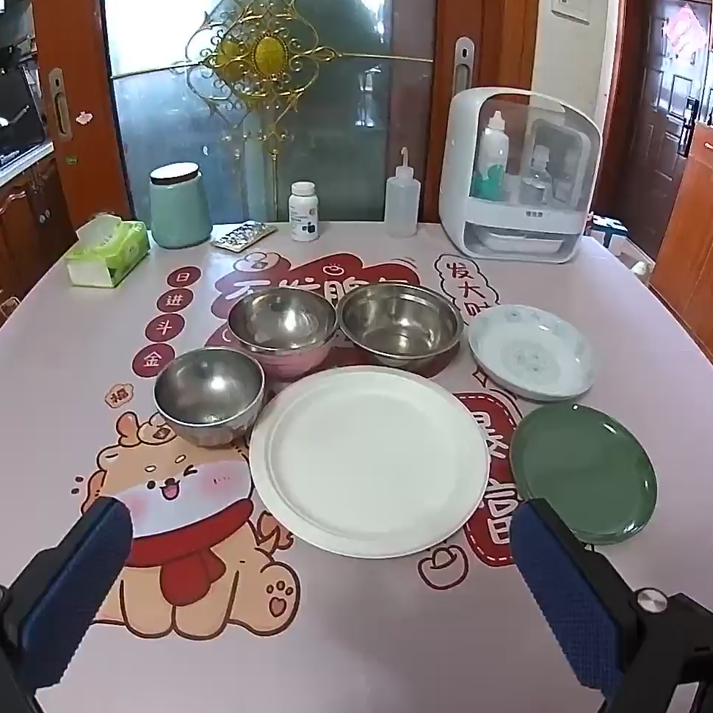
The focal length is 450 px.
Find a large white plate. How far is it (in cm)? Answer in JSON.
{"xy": [369, 460], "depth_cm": 43.3}
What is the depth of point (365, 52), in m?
0.66
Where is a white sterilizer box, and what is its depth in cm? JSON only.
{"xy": [520, 152], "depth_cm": 63.6}
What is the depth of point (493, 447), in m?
0.44
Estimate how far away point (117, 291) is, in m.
0.67
